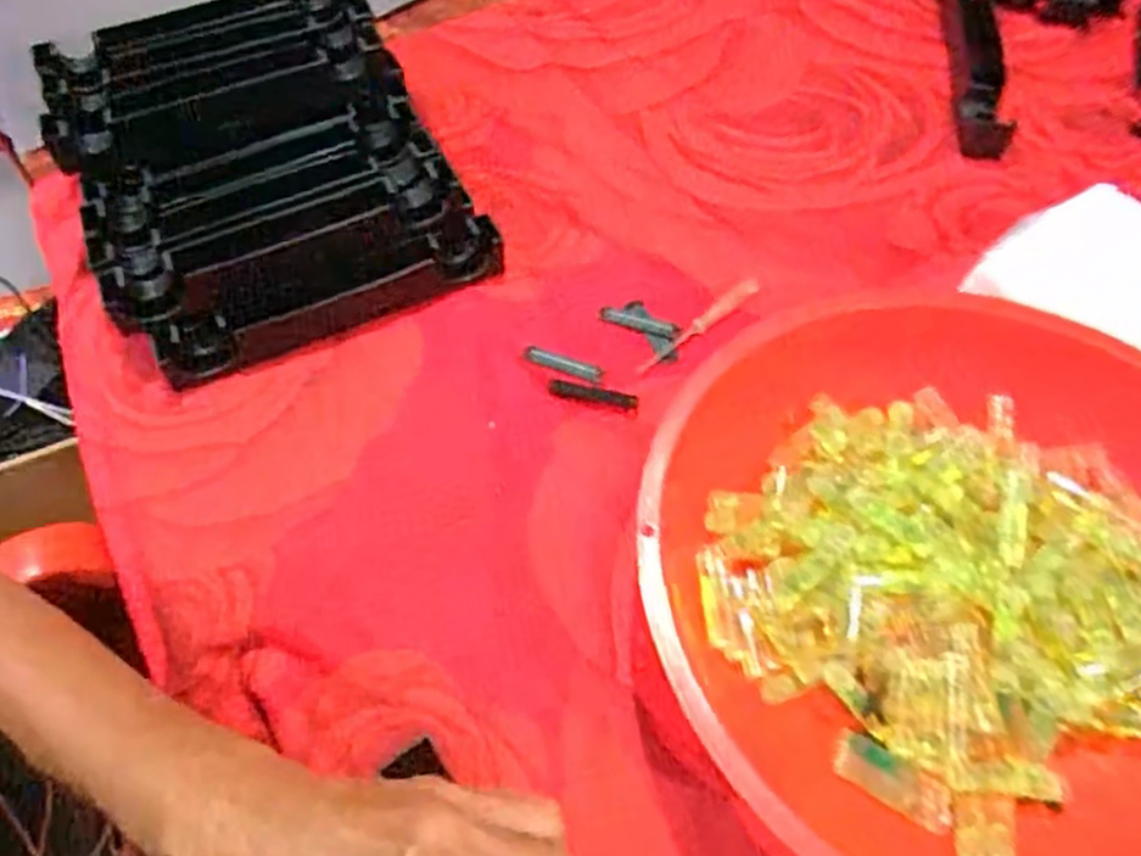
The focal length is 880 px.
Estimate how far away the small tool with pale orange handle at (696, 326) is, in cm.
47.2
